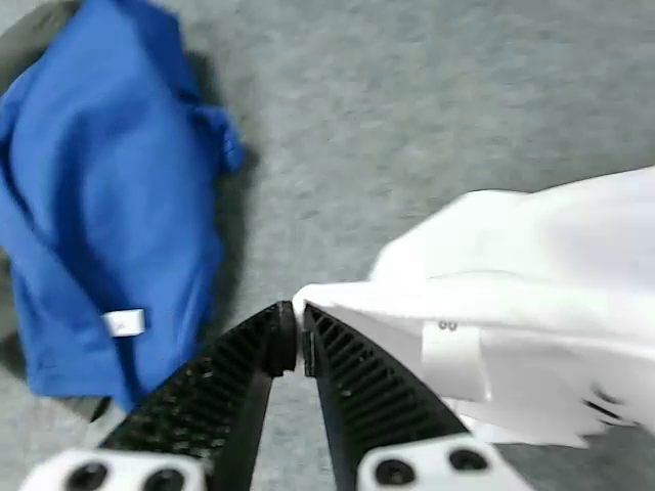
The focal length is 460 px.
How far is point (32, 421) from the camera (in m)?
0.29
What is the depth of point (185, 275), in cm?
24.2
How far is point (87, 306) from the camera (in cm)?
24.2
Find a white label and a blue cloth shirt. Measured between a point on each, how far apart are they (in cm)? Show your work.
White label: at (125, 322), depth ≈ 24.3 cm
Blue cloth shirt: at (102, 205), depth ≈ 24.7 cm
Difference across the image ≈ 6.3 cm
Depth difference = 24.7 - 24.3 = 0.4 cm
Total distance = √(difference across the image² + depth difference²) = √(6.3² + 0.4²) = 6.3 cm
